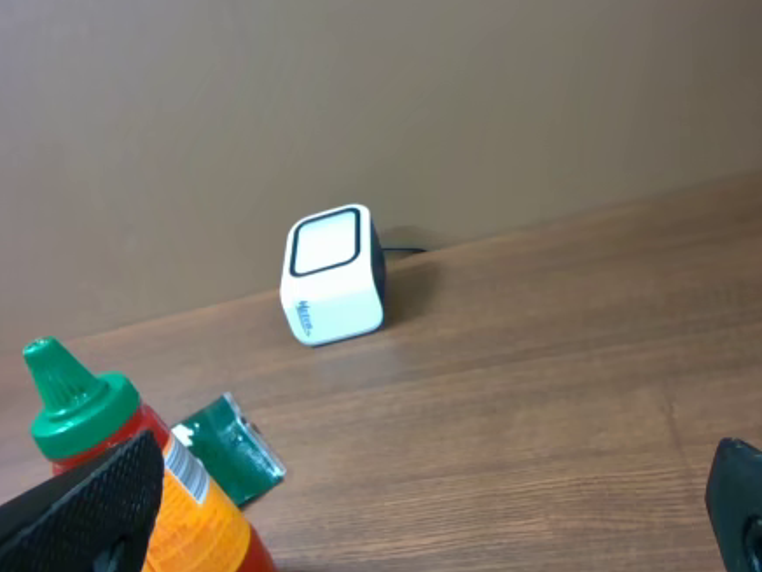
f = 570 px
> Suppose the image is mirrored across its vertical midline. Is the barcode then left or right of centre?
right
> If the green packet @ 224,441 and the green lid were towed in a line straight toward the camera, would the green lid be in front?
yes
